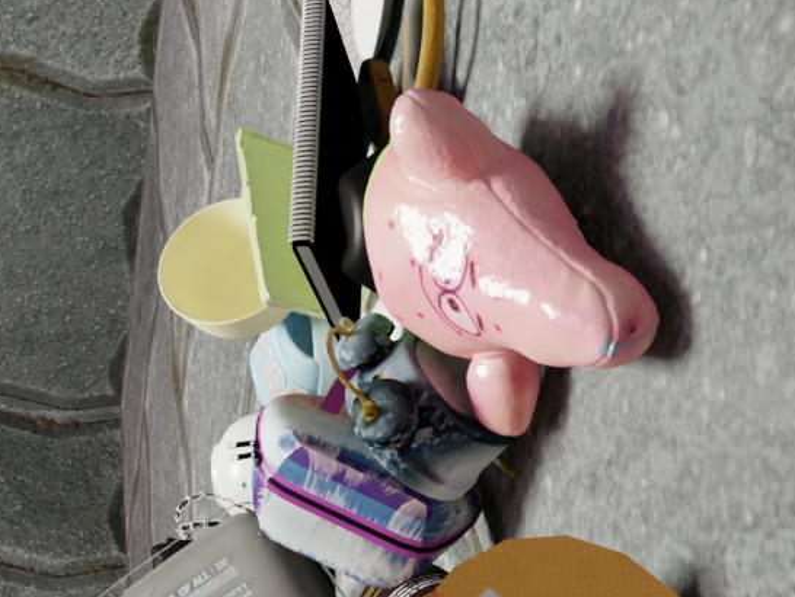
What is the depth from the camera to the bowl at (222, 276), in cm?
108.2
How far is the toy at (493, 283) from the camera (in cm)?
64.7
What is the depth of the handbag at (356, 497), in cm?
79.5
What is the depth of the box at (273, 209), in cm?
102.9
